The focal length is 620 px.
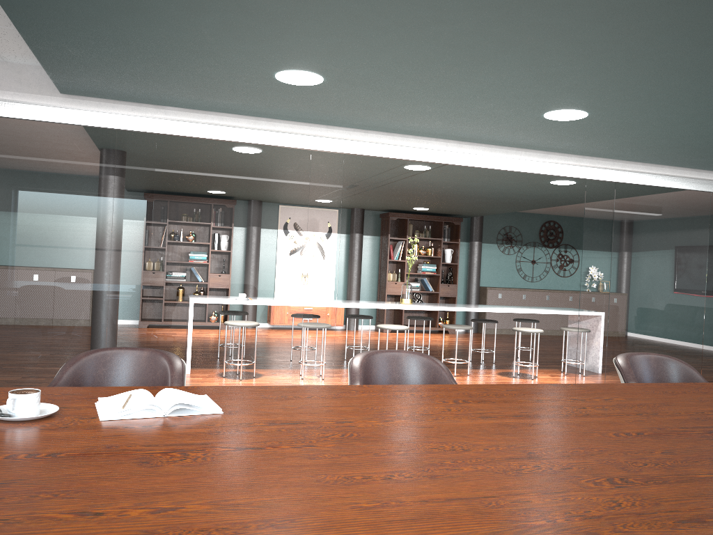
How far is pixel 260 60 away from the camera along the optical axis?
292 cm

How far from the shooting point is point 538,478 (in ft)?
3.83

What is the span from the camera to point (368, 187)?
7.48m

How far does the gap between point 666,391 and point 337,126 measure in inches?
110

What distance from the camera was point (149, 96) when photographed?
3689 mm

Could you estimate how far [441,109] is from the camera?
12.0 feet

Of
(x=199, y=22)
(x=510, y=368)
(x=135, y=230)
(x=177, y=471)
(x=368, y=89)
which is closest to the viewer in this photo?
(x=177, y=471)

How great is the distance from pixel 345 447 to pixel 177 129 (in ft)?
10.6

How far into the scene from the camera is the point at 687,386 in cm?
228

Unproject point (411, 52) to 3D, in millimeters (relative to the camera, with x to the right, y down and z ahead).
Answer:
(239, -940, 2702)

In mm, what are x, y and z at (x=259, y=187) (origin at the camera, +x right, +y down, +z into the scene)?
(-662, -548, 4206)

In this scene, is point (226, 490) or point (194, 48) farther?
point (194, 48)

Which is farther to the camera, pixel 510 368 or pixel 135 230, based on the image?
pixel 510 368

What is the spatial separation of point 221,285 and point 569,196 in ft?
15.7

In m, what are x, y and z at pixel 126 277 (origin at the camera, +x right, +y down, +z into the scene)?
(-1.48, 0.06, 3.97)

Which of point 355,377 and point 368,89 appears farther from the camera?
point 368,89

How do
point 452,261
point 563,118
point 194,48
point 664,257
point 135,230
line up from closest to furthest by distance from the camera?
point 194,48 < point 563,118 < point 135,230 < point 664,257 < point 452,261

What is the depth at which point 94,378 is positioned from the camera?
2.08 meters

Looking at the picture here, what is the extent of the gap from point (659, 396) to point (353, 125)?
2.73 m

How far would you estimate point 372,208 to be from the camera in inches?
401

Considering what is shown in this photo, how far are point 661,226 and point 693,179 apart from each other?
0.50 metres

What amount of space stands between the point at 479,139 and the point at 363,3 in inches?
93.0

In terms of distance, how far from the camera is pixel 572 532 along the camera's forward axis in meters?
0.93
